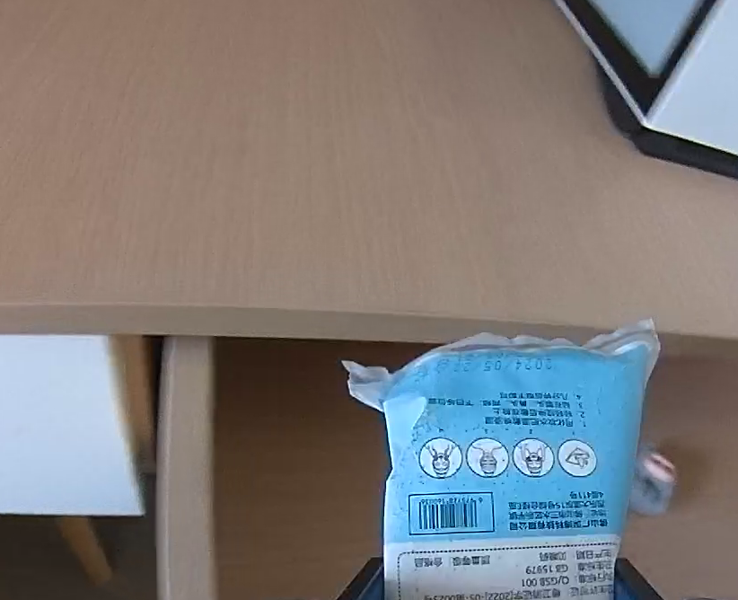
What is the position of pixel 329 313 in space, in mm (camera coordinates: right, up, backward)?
(-14, -5, -238)

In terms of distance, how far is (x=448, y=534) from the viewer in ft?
0.395

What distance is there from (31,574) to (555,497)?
991 millimetres

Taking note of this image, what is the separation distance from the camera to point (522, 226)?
0.286m

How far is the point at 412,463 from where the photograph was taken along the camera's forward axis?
0.123 m

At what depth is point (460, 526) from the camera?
0.395ft

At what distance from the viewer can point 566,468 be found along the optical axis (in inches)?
4.75

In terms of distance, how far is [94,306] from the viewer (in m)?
0.216

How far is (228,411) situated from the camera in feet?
1.005

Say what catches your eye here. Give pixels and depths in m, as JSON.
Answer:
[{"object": "blue pack", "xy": [507, 485], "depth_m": 0.121}]

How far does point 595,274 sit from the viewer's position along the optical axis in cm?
27.8

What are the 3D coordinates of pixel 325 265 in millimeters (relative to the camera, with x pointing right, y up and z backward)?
(-16, 13, -249)

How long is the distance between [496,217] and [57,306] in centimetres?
18.1
